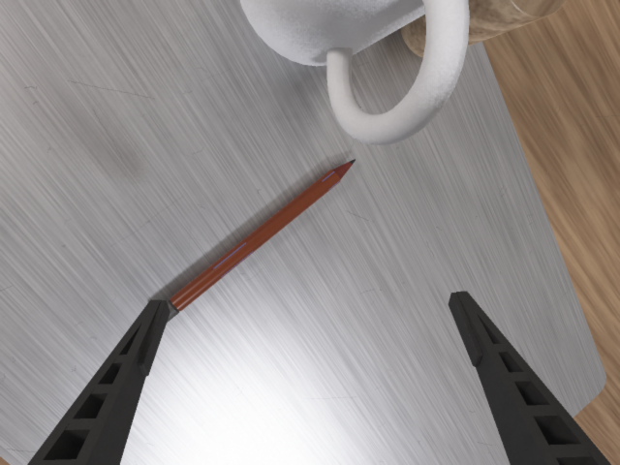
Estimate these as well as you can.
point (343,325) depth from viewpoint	21 cm
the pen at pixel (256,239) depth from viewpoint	18 cm
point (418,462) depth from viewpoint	24 cm
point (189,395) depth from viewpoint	19 cm
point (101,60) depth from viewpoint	15 cm
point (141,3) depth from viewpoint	15 cm
